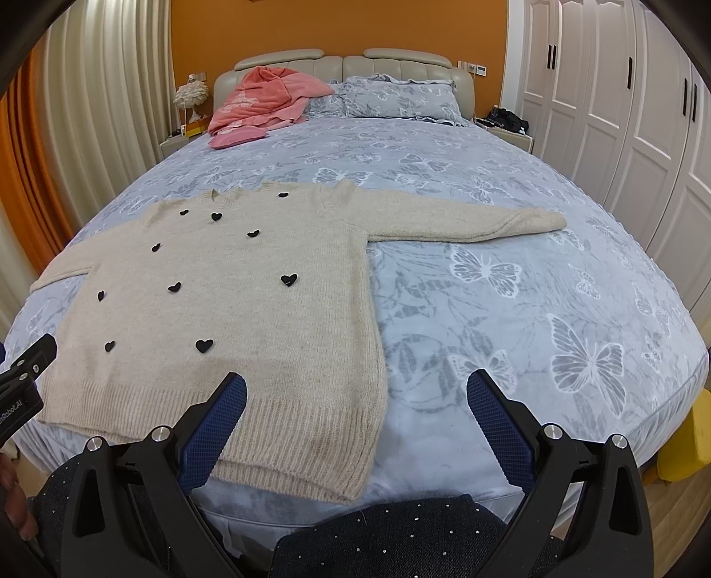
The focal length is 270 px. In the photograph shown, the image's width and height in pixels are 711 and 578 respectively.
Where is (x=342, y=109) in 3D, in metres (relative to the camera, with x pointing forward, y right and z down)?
(1.202, -0.077, -0.997)

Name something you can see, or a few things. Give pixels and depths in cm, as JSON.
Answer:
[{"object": "sweater", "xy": [249, 311], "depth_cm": 27.8}]

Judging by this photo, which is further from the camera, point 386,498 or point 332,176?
point 332,176

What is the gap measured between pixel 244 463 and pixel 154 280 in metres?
0.291

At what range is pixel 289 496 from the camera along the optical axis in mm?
160

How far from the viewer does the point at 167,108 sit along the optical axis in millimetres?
1406

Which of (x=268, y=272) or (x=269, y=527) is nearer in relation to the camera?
(x=269, y=527)

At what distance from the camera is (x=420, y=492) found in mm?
163

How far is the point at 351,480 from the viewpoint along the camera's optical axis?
0.160 meters

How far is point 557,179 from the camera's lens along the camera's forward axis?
2.322 ft

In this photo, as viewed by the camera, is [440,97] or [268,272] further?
[440,97]

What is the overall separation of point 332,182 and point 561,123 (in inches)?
72.57

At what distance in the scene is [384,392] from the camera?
0.212 metres

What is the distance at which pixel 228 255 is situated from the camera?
34.7cm

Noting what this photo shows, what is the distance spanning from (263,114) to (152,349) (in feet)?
4.446

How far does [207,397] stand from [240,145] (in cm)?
101.6

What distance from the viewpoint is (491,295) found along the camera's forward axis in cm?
30.9

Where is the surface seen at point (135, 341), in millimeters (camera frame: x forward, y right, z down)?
(243, -260, 50)
